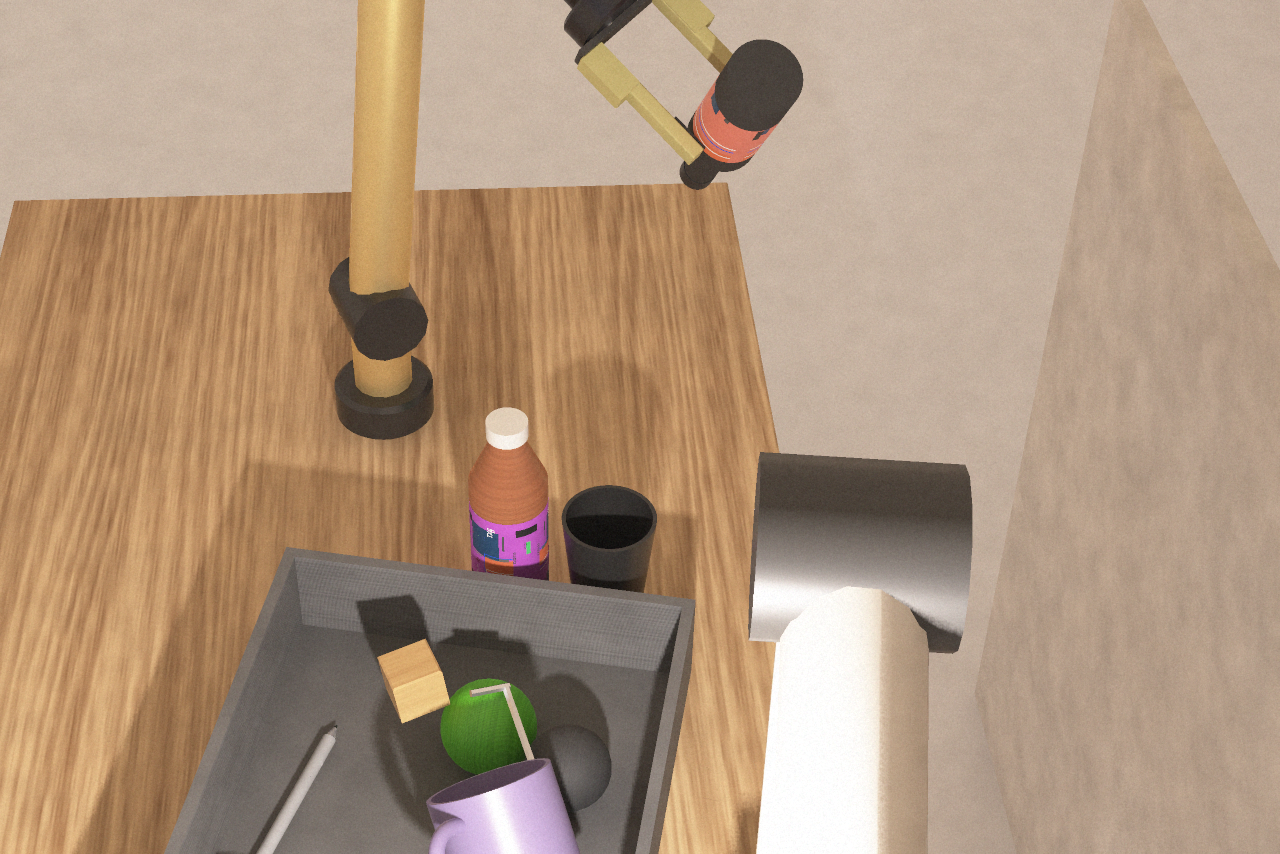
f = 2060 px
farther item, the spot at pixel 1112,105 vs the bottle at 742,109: spot at pixel 1112,105
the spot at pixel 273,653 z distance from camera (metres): 1.5
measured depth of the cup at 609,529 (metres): 1.5
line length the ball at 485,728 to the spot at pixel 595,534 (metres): 0.2
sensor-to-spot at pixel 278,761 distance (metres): 1.4
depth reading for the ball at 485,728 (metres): 1.4
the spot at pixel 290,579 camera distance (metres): 1.5
